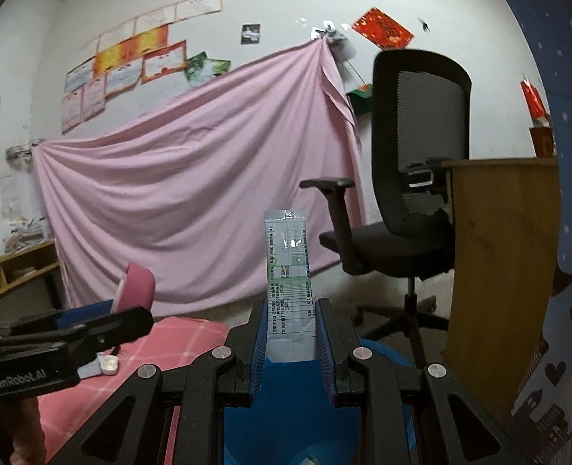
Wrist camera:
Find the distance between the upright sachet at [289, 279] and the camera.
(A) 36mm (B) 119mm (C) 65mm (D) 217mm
(B)

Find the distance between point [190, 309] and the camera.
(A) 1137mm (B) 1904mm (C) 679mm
(A)

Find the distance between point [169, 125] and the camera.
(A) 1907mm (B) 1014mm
(B)

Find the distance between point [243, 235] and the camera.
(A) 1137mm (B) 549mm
(A)

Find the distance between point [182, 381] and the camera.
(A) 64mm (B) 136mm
(A)

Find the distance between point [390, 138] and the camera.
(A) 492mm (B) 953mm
(A)

